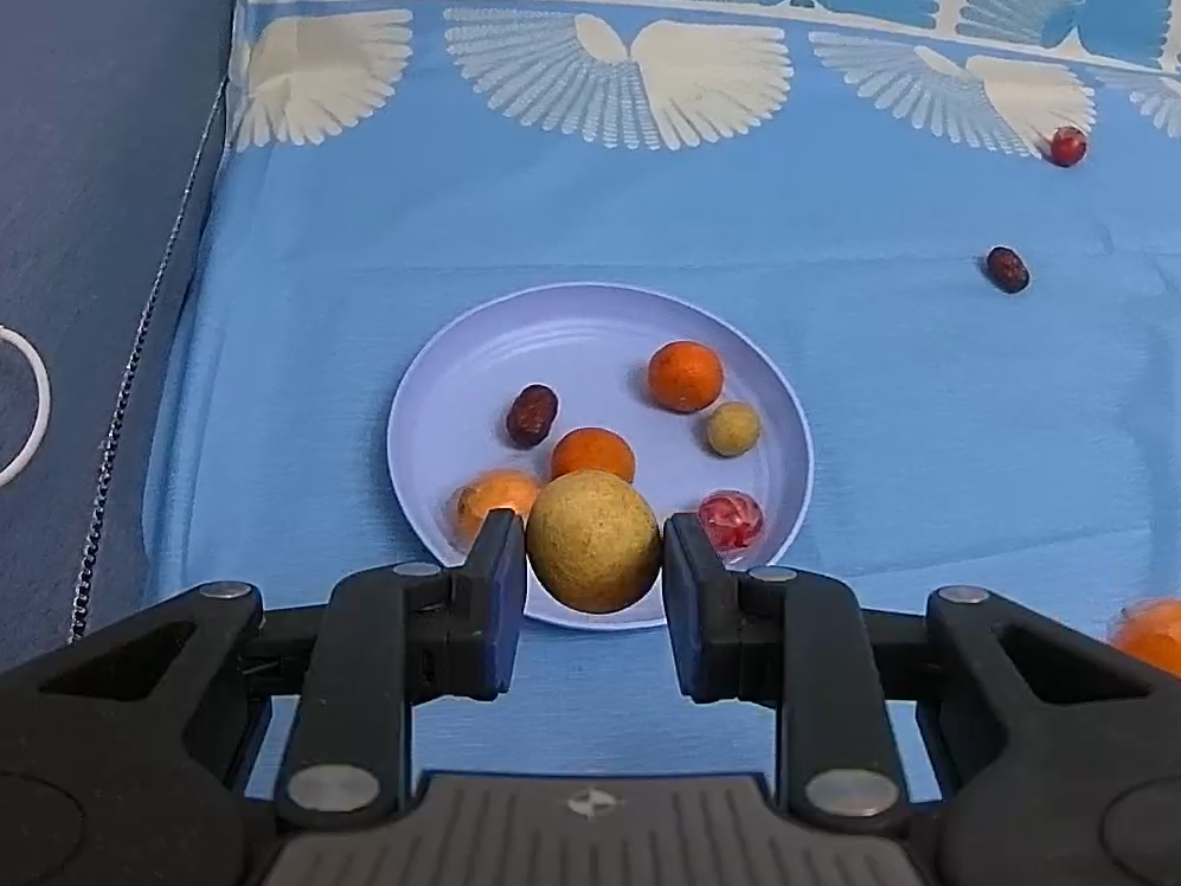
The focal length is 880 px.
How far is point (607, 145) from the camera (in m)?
0.60
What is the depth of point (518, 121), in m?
0.61
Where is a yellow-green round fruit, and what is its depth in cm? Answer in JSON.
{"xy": [595, 551], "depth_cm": 13.2}
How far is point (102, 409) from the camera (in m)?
0.35
